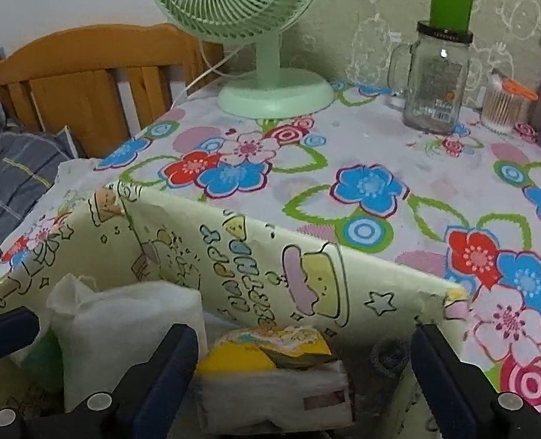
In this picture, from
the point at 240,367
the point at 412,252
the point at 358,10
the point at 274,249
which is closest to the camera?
the point at 240,367

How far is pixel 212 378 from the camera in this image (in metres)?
0.105

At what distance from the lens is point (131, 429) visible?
6.2 cm

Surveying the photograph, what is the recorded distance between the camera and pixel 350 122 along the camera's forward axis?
442 millimetres

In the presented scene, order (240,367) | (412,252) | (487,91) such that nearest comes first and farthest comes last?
(240,367)
(412,252)
(487,91)

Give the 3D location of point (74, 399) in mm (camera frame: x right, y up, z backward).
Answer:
(-89, -77, -125)

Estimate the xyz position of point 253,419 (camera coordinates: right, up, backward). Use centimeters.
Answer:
(-0.7, -6.4, -10.0)

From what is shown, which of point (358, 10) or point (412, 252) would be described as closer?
point (412, 252)

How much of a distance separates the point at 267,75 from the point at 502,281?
403 millimetres

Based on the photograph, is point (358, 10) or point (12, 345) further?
point (358, 10)

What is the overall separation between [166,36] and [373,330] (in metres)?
0.642

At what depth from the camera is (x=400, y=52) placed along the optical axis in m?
0.487

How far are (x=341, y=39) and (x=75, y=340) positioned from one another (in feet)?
1.837

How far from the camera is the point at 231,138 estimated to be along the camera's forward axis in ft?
1.393

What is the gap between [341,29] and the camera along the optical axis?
1.673 feet

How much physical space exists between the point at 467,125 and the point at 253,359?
1.545ft

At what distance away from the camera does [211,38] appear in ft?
1.296

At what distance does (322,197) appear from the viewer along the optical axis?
12.84 inches

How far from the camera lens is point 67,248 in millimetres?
169

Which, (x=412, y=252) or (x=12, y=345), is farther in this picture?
(x=412, y=252)

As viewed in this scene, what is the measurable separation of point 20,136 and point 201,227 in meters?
0.976

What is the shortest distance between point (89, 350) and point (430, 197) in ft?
1.015

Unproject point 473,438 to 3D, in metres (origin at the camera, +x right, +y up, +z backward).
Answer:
(0.042, -0.047, -0.056)
